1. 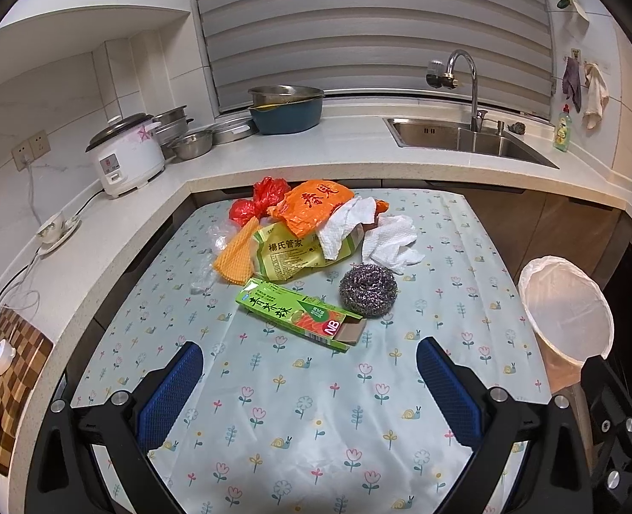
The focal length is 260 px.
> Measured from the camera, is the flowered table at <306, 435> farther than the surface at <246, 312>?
nope
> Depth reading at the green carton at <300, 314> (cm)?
Relative to the camera, the green carton at <300, 314> sits at a depth of 31.7 cm.
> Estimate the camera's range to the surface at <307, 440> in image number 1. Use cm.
The estimated depth of the surface at <307, 440> in image number 1 from the camera is 21.4 cm.
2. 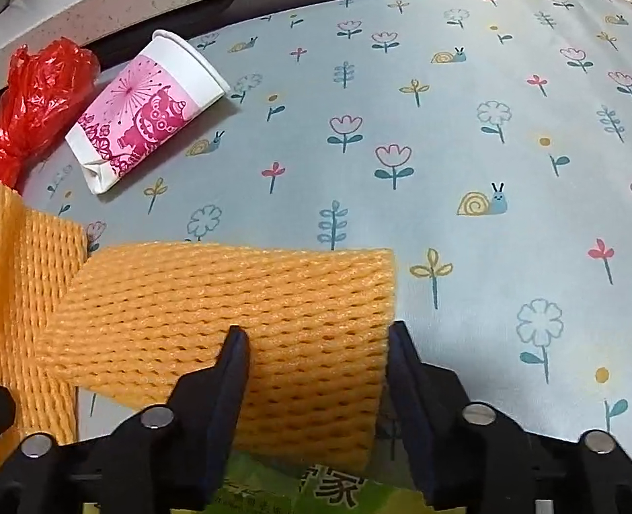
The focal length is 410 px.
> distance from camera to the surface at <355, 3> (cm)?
The surface at <355, 3> appears at a camera distance of 24.9 cm.
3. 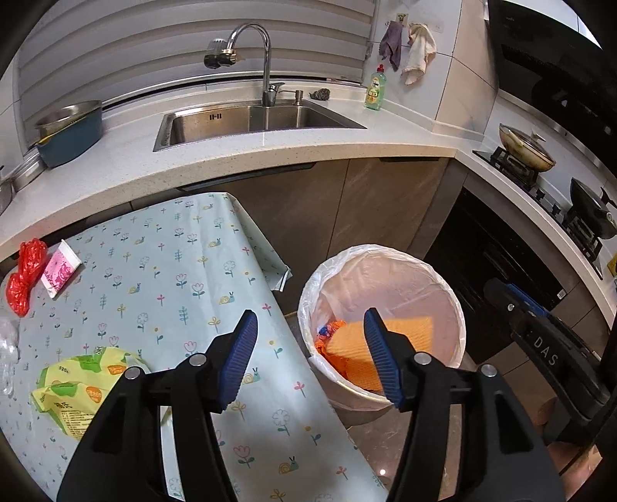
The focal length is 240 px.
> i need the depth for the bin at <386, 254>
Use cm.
The distance from the camera to the bin at <386, 254> is 38.5 cm.
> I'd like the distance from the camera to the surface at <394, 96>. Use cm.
The distance between the lens and the surface at <394, 96> is 88.1 cm.
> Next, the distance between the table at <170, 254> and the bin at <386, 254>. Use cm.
The table at <170, 254> and the bin at <386, 254> are 34.0 cm apart.
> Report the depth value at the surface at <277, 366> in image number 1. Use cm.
The camera sees the surface at <277, 366> in image number 1 at a depth of 28.7 cm.
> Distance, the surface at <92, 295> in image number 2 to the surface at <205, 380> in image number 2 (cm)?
The Euclidean distance from the surface at <92, 295> in image number 2 to the surface at <205, 380> in image number 2 measures 9.1 cm.
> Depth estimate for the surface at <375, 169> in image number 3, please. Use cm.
By my estimate, the surface at <375, 169> in image number 3 is 62.0 cm from the camera.
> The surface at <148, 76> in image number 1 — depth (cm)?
The surface at <148, 76> in image number 1 lies at roughly 81.5 cm from the camera.
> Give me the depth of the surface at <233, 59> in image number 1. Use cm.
The distance from the camera to the surface at <233, 59> in image number 1 is 88.1 cm.
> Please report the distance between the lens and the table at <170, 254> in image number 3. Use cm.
Relative to the camera, the table at <170, 254> in image number 3 sits at a depth of 30.2 cm.
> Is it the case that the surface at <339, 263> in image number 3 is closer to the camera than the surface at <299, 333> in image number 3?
nope
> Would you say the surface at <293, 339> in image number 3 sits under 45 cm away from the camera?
yep
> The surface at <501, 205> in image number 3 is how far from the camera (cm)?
The camera sees the surface at <501, 205> in image number 3 at a depth of 62.4 cm.
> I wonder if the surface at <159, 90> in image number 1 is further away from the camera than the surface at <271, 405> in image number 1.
yep
